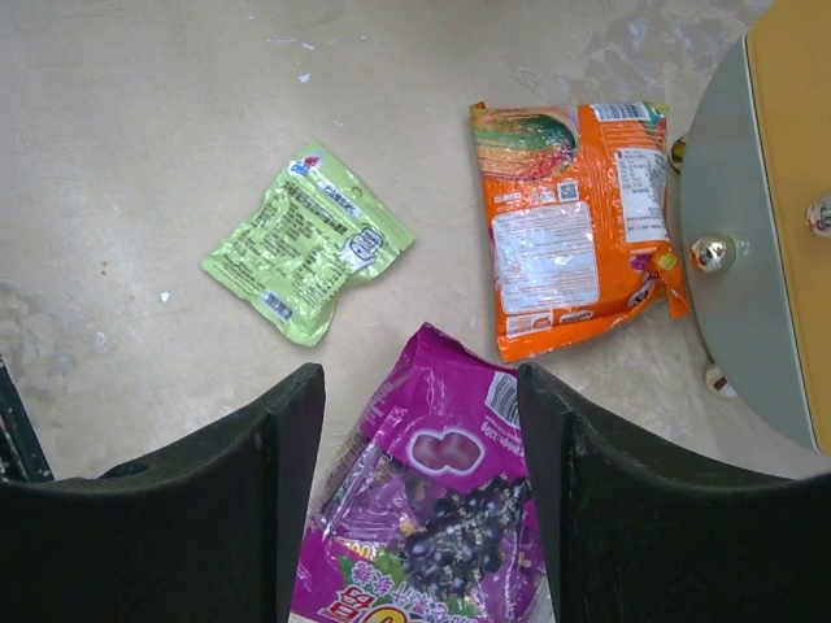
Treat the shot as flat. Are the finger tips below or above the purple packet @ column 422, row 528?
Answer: The finger tips appear above the purple packet @ column 422, row 528 in the shot.
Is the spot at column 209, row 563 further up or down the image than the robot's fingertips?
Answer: The spot at column 209, row 563 is further down in the image.
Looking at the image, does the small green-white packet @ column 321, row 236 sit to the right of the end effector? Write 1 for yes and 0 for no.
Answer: 0
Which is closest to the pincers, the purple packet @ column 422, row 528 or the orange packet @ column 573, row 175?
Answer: Go with the purple packet.
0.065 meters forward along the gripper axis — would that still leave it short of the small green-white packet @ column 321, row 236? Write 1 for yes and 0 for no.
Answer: 1
